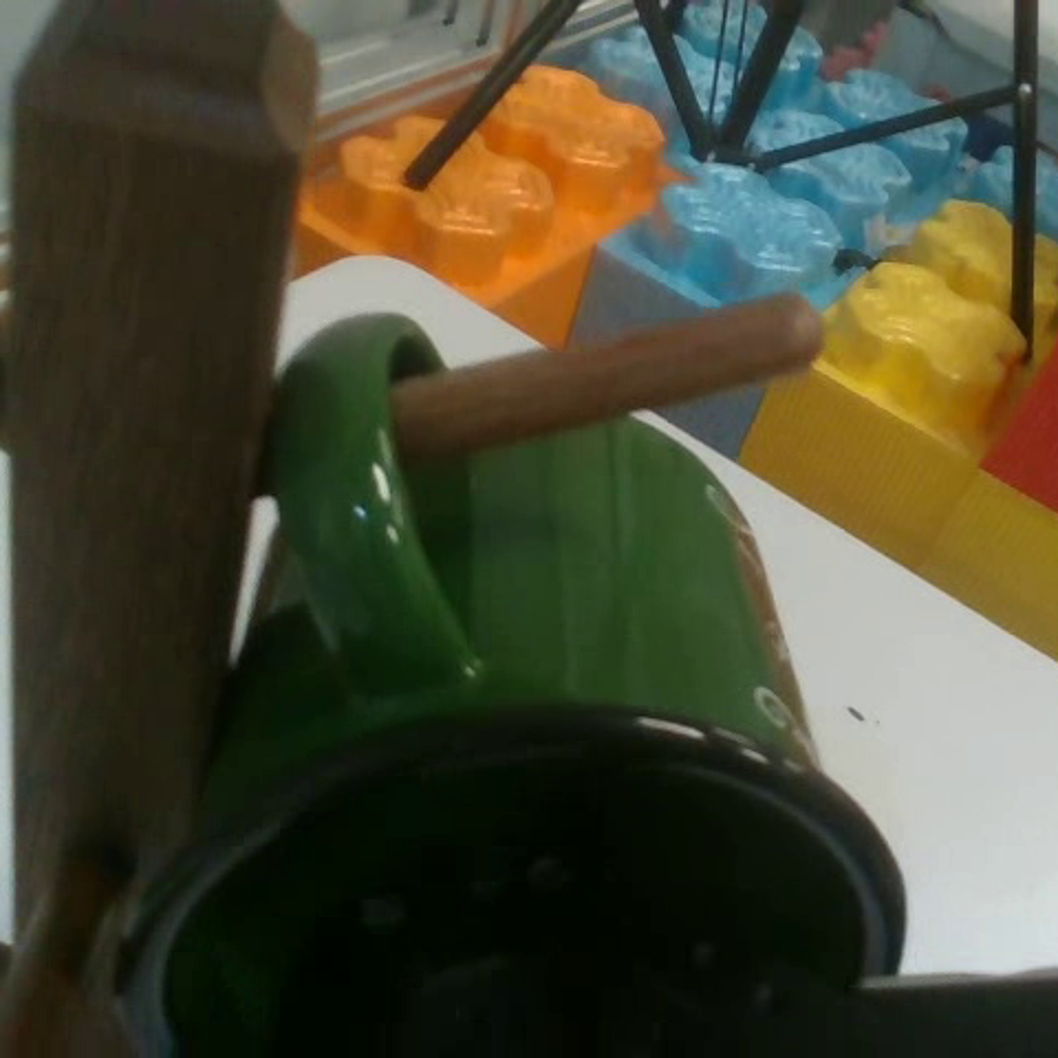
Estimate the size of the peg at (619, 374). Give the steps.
Actual size ~ 4.6 cm
Endpoints: (396, 425), (822, 328)
Apparent size = sqrt((822 - 396)**2 + (425 - 328)**2) = 437 px
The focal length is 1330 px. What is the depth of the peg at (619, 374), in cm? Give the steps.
Depth = focal length * actual size / apparent size = 1330 * 4.6 / 437 = 14.0 cm
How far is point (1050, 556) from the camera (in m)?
0.873
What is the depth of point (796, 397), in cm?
90.6
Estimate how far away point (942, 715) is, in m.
0.545
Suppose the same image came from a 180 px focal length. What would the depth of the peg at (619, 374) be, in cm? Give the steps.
Depth = focal length * actual size / apparent size = 180 * 4.6 / 437 = 1.9 cm
